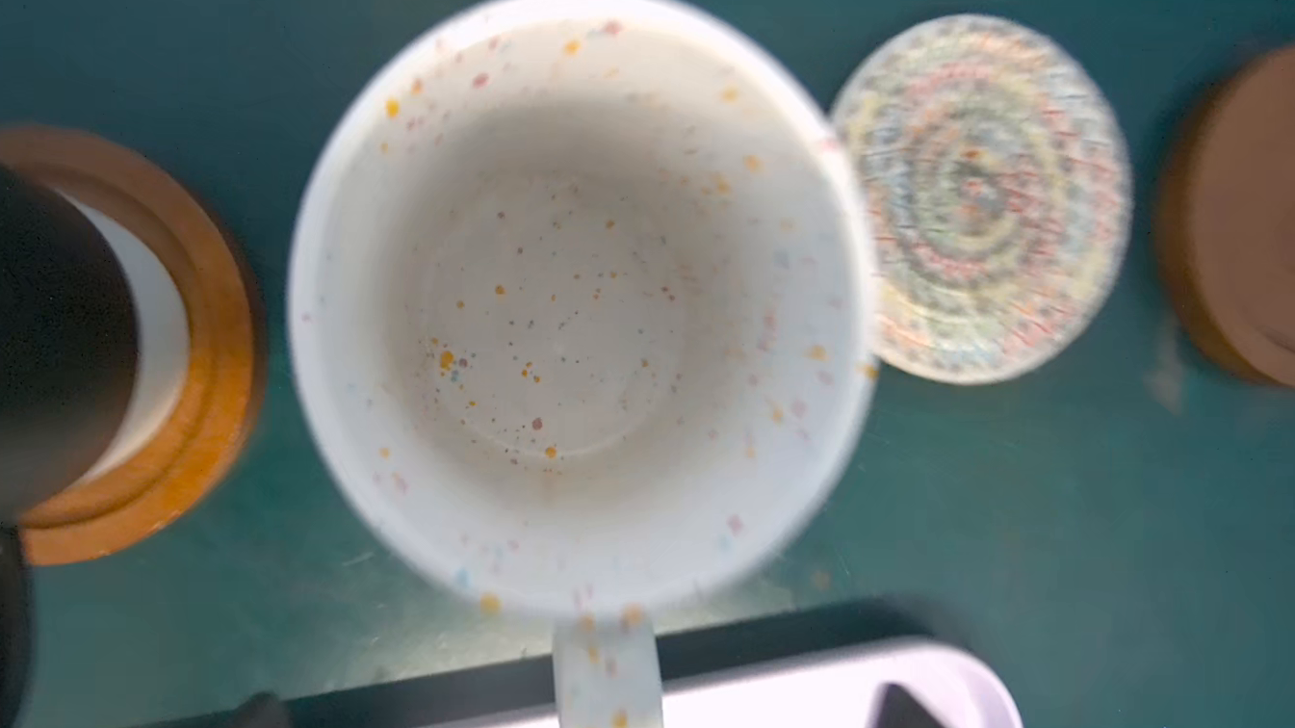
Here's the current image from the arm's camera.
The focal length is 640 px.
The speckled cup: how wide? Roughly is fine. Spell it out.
four inches
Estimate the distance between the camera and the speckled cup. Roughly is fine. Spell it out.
seven inches
